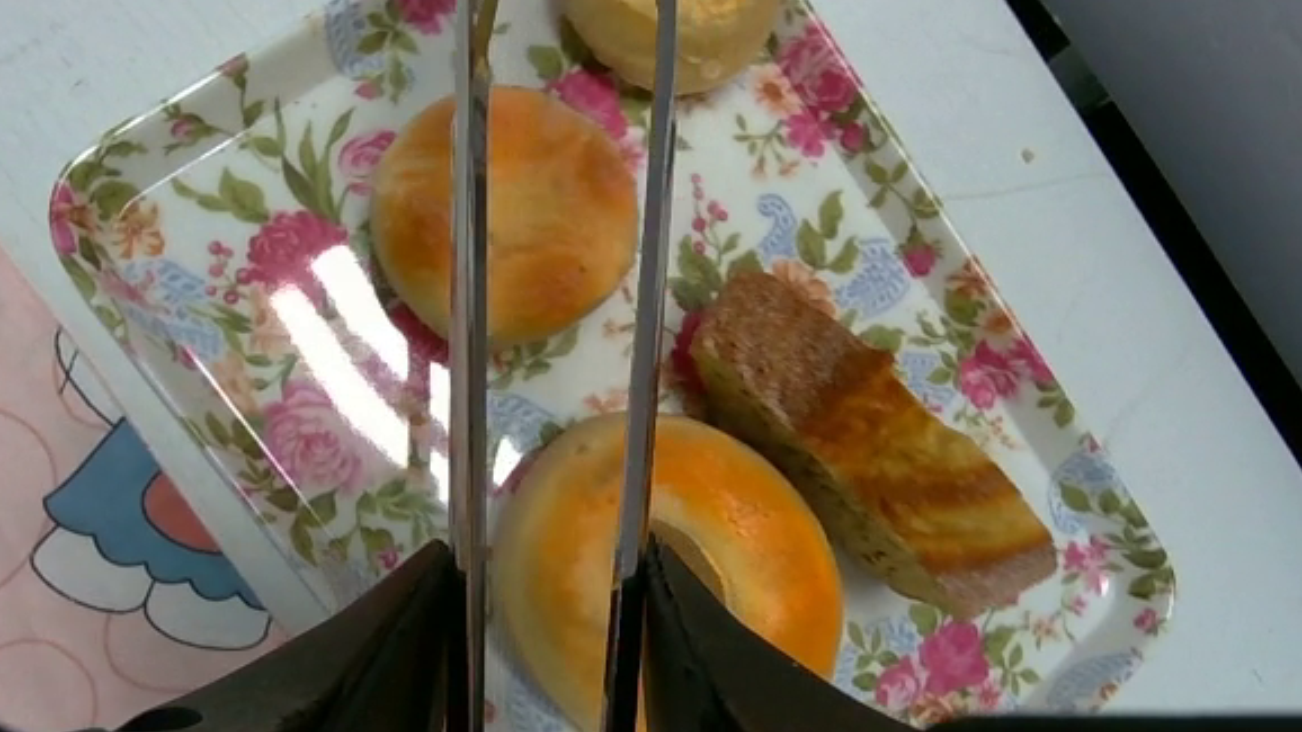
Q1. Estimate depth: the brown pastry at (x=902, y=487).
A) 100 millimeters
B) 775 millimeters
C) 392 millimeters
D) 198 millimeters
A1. D) 198 millimeters

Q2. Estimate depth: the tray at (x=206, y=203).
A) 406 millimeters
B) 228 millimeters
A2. B) 228 millimeters

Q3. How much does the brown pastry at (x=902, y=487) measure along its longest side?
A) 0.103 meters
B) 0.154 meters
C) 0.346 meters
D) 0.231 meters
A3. A) 0.103 meters

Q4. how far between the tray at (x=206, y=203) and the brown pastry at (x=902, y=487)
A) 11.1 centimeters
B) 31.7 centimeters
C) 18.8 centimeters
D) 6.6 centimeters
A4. C) 18.8 centimeters

